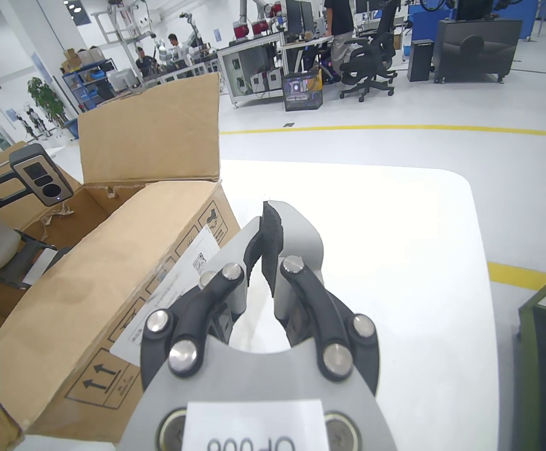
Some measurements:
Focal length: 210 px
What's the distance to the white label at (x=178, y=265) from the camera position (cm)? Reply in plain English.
The white label at (x=178, y=265) sits about 18.6 cm away.

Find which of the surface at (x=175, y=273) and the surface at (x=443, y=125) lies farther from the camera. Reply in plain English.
It's the surface at (x=443, y=125).

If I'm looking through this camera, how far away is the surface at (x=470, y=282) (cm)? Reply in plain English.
That's 23.0 cm.

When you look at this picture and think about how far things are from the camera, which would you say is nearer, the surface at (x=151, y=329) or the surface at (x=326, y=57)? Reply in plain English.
the surface at (x=151, y=329)

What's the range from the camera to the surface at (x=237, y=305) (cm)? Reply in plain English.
The depth is 8.2 cm.

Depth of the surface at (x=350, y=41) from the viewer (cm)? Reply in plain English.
Depth: 225.1 cm.

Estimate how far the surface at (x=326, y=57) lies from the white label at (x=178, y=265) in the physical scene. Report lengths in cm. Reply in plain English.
Just about 366.1 cm.

